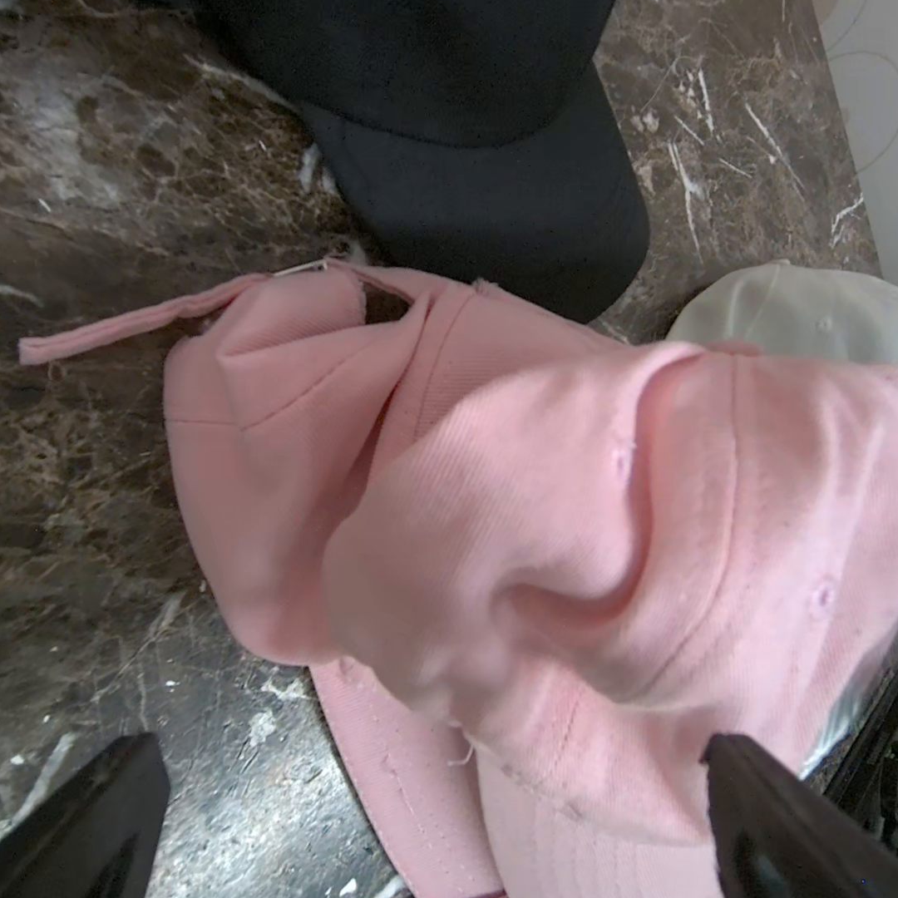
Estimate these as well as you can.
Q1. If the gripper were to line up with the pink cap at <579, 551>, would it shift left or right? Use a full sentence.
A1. From the hand's current position, the pink cap at <579, 551> is to the right.

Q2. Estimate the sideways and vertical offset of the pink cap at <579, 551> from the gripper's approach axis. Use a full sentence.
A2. The sideways and vertical offset from the gripper's axis to the pink cap at <579, 551> is 2.6 cm to the right and 2.9 cm up.

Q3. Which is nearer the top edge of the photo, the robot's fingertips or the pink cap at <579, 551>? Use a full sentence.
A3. The pink cap at <579, 551> is closer to the top edge than the robot's fingertips.

